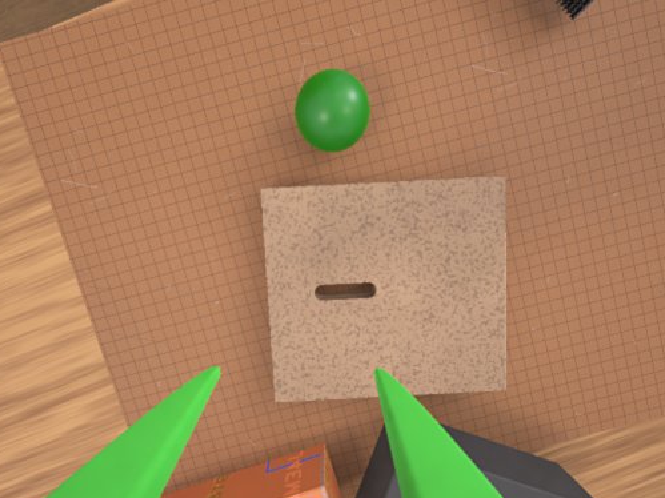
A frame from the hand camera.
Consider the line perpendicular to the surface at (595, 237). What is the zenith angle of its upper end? around 0 degrees
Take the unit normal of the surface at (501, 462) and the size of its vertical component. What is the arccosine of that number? around 90 degrees
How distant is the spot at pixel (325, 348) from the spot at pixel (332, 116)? around 125 mm
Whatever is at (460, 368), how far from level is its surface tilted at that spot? around 0 degrees
